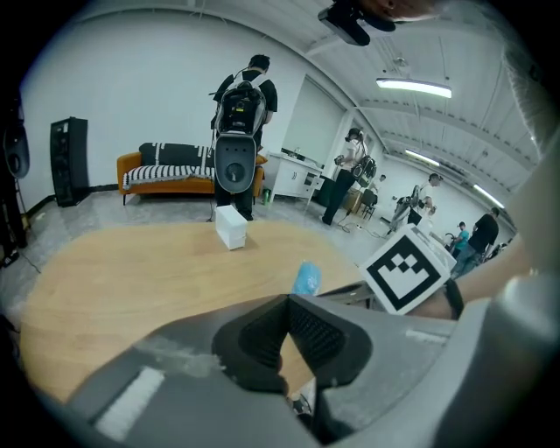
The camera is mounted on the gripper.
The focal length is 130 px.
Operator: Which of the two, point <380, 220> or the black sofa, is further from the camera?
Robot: Not visible.
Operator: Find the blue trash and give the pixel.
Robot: <306, 279>
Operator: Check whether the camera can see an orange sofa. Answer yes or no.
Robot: Yes.
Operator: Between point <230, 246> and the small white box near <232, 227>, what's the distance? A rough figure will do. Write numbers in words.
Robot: Sixty-two millimetres.
